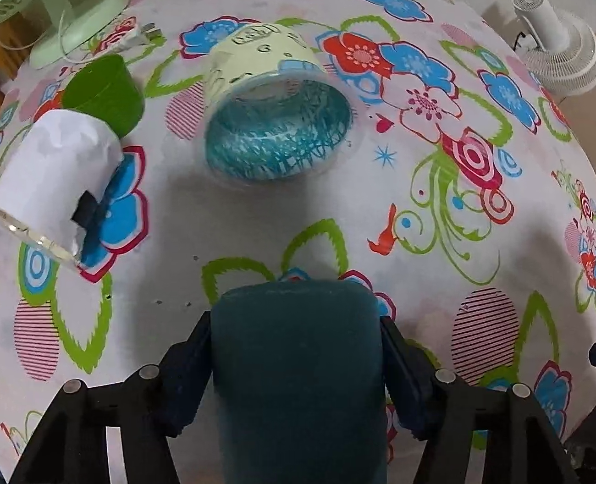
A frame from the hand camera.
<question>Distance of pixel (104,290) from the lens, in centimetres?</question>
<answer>13.2 centimetres</answer>
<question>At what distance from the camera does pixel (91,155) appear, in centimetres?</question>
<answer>11.1 centimetres</answer>
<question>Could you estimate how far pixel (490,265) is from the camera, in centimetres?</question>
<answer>14.6 centimetres</answer>
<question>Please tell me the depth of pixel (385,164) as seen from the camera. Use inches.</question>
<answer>6.3 inches</answer>
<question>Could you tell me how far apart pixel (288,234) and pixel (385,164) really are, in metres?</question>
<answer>0.074 metres</answer>
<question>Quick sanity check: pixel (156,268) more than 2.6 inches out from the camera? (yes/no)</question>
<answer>Yes</answer>
